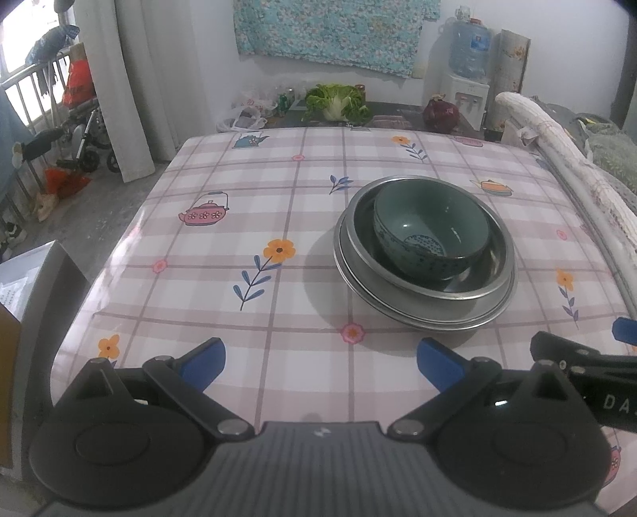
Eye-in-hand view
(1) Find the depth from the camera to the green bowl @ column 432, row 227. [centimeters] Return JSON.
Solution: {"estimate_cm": 30.9}
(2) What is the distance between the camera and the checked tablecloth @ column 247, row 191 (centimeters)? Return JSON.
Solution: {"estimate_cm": 41.3}
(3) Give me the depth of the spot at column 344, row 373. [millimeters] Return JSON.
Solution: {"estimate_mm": 240}
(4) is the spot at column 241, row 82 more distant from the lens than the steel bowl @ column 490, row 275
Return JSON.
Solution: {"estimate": true}
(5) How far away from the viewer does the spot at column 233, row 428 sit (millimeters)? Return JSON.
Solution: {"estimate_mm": 61}
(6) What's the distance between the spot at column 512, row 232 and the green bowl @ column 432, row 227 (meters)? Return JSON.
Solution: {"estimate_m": 0.146}
